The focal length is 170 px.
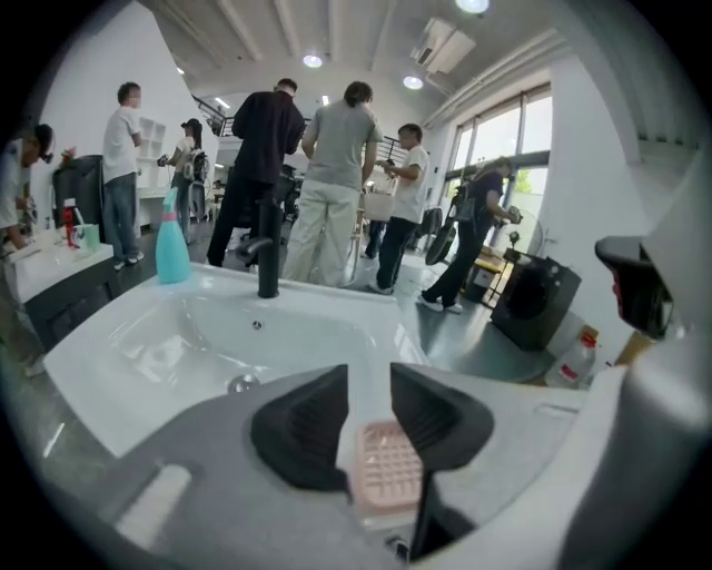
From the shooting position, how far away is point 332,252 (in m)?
1.10

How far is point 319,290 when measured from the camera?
0.37 meters

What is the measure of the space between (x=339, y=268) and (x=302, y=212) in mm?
457

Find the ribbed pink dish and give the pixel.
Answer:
[388, 471]

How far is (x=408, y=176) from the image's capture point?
42.84 inches

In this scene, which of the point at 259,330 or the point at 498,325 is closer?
the point at 259,330

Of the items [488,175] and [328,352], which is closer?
[328,352]

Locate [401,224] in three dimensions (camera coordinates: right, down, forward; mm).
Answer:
(322, -482, 1347)

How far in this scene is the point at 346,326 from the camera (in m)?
0.29

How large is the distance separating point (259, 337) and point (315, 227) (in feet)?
2.95

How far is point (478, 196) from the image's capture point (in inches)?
43.76

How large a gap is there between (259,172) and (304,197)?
492 mm

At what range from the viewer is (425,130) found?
174.47 inches

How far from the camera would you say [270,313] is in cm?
27.5

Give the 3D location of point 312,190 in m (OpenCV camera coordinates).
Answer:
(-0.304, -0.548, 0.917)

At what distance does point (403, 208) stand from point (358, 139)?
0.64m

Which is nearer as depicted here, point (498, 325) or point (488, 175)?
point (488, 175)

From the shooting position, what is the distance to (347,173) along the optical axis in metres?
0.89
